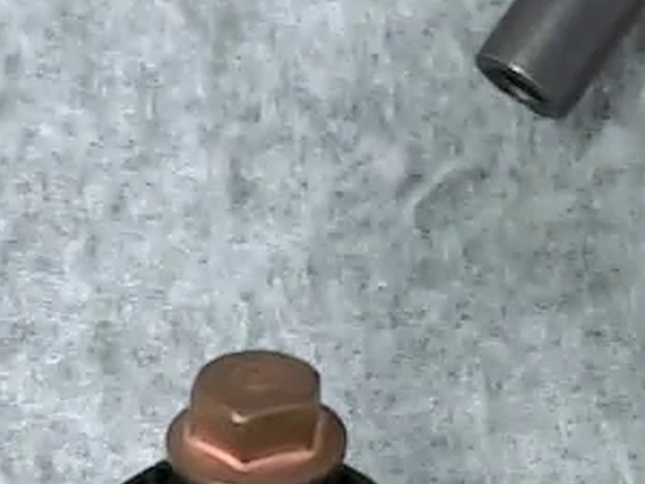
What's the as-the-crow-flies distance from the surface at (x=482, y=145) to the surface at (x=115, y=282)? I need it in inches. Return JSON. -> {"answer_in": 2.8}
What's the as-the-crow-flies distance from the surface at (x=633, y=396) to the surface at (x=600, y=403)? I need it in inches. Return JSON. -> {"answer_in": 0.2}
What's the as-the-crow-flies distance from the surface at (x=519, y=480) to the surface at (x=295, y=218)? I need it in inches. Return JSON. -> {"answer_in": 2.5}
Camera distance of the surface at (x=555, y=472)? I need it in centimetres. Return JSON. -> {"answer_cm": 17.6}
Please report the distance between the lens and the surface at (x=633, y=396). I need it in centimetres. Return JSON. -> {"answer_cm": 17.5}
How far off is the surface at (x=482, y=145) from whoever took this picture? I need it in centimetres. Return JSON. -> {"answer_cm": 17.5}
